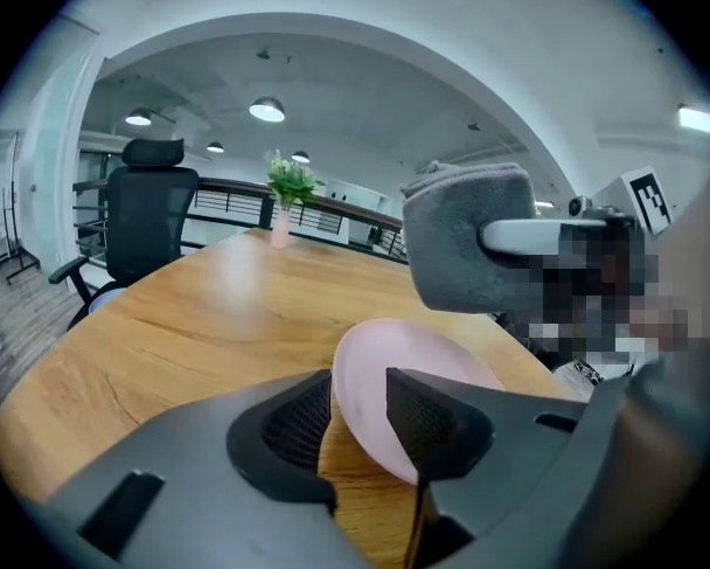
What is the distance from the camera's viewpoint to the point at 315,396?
0.076 metres

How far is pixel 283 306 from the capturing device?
0.294 m

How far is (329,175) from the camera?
4977 millimetres

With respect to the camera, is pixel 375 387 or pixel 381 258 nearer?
pixel 375 387

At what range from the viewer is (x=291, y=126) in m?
3.408

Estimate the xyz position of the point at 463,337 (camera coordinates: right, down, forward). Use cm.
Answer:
(26.0, 12.7, 37.7)

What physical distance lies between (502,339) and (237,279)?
0.721 metres

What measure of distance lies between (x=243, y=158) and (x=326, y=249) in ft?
18.944

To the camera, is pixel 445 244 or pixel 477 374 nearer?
pixel 445 244

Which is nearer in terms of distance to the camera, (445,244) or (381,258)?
(445,244)

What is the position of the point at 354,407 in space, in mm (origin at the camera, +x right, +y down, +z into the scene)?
(-1, 122, 155)

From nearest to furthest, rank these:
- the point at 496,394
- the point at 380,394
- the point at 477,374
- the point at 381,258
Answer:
the point at 496,394
the point at 380,394
the point at 477,374
the point at 381,258

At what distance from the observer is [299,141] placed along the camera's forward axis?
12.742 feet

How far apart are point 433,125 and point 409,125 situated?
19.85 inches

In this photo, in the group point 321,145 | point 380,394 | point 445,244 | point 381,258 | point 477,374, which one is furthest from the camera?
point 321,145

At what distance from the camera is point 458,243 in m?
0.126

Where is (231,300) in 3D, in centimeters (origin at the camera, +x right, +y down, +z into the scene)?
(-20.6, 2.8, 25.9)

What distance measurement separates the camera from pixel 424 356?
263 millimetres

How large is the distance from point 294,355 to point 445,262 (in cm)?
19.8

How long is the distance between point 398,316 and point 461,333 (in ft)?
0.576

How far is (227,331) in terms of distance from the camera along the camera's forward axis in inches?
7.91

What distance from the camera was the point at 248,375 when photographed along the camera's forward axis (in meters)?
0.160

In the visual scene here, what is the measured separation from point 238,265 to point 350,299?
28.2 cm
